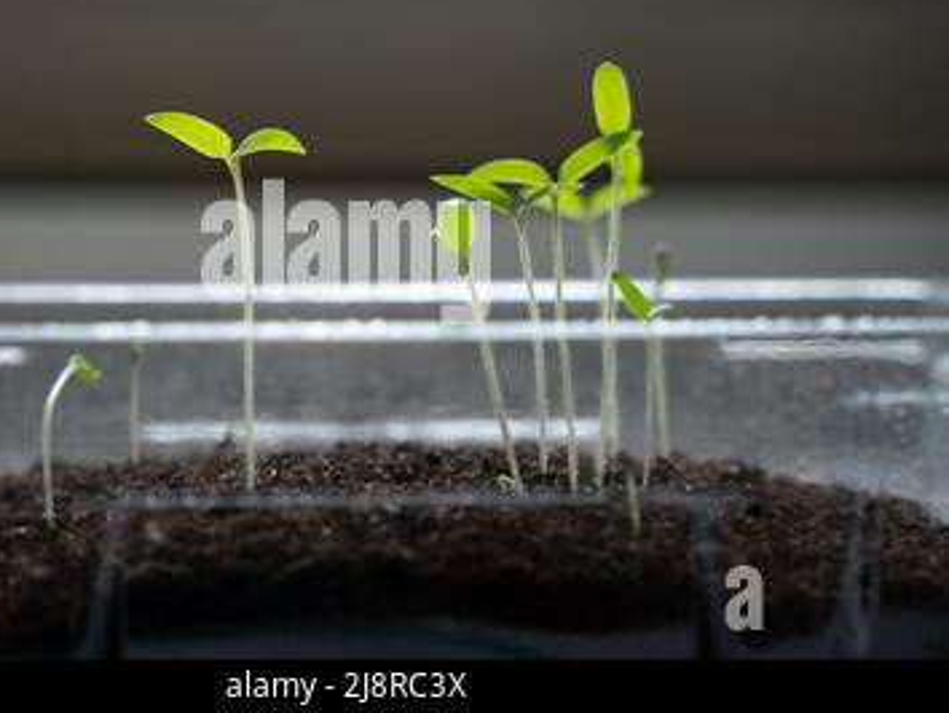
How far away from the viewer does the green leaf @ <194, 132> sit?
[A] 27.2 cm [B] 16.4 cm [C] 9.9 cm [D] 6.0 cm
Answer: A
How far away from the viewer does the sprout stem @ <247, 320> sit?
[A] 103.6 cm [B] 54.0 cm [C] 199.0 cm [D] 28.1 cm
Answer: D
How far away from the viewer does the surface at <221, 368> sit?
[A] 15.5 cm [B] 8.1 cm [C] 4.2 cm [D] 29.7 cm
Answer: D
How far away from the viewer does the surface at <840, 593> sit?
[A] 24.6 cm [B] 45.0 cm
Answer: A
